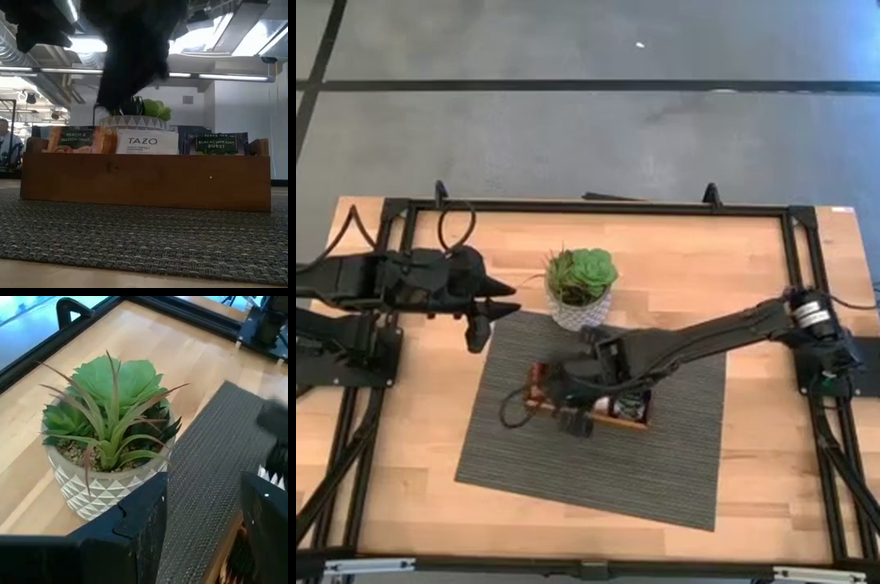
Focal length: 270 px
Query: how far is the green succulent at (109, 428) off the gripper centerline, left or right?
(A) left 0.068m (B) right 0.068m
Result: A
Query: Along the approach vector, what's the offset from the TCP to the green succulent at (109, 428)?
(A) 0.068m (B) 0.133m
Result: B
